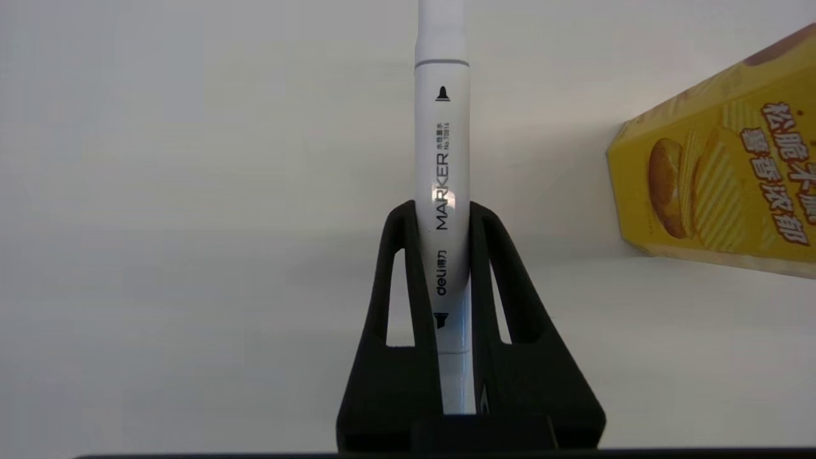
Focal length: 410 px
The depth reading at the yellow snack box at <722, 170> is 11.0 centimeters.
